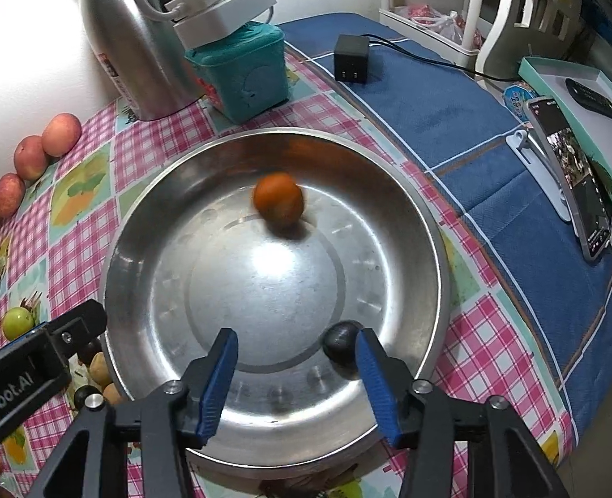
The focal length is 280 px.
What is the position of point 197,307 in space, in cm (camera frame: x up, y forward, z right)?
(-4.1, 18.3, -7.8)

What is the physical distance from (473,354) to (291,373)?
0.402ft

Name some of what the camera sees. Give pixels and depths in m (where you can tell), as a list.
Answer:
- counter (515, 328): 0.150 m
- phone (574, 180)
- blurred round orange tangerine (278, 201): 0.185 m

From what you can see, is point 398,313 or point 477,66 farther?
point 477,66

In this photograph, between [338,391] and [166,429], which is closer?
[166,429]

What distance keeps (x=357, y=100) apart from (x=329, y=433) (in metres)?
0.29

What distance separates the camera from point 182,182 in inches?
7.95

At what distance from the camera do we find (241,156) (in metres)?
0.21

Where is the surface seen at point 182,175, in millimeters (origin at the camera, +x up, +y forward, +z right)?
(61, 200, -98)

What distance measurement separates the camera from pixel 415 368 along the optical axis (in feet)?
0.42

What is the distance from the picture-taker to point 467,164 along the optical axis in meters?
0.21

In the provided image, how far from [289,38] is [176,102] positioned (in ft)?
0.69

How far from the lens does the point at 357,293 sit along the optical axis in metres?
0.18

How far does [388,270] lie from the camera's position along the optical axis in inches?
6.97

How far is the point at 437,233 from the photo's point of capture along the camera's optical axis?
6.07 inches

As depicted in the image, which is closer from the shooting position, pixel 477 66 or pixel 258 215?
pixel 258 215

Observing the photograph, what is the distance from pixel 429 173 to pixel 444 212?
0.04 meters

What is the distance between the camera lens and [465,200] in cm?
19.9
